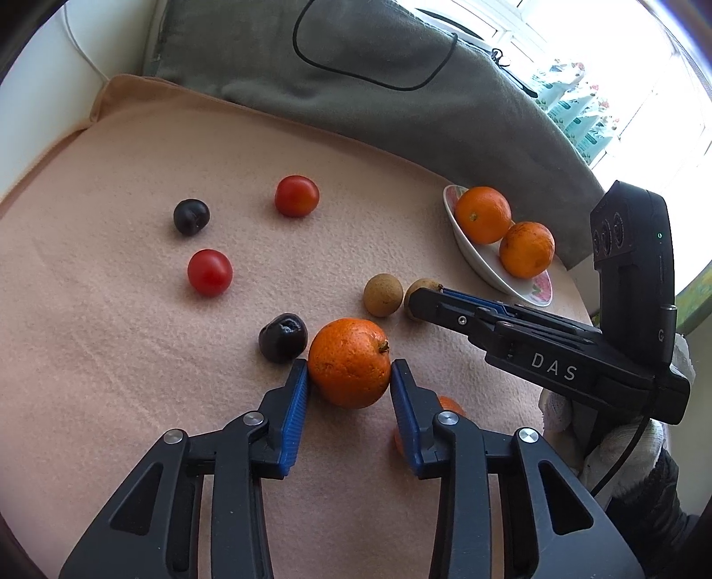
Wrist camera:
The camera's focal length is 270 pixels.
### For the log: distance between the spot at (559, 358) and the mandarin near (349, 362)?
8.4 centimetres

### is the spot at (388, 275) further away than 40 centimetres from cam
no

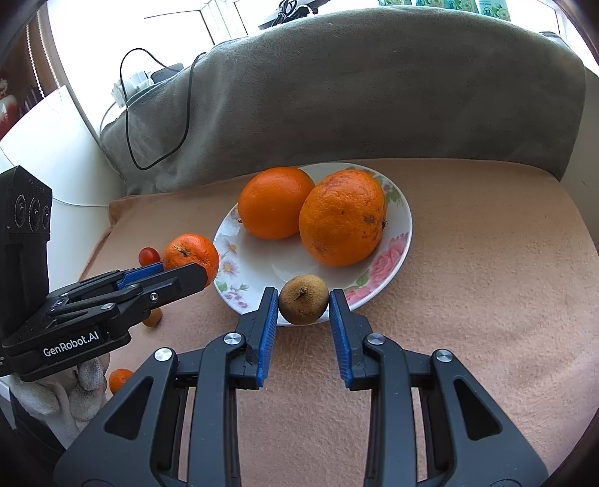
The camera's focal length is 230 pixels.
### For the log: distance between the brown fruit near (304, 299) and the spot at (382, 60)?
21.0 centimetres

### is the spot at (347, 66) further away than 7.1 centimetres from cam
yes

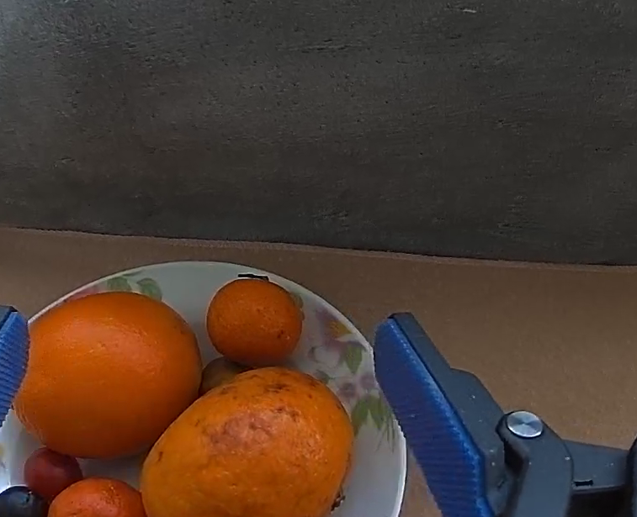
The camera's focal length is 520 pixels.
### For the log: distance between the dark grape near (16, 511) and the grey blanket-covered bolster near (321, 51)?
19.5 centimetres

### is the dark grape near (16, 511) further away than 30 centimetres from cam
no

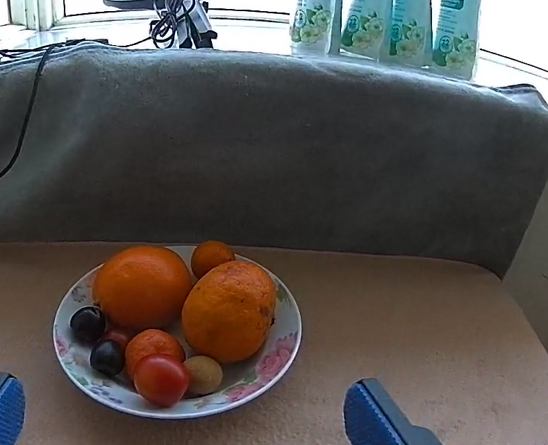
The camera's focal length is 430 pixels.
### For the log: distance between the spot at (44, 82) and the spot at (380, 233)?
33.5 centimetres

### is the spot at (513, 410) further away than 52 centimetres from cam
no

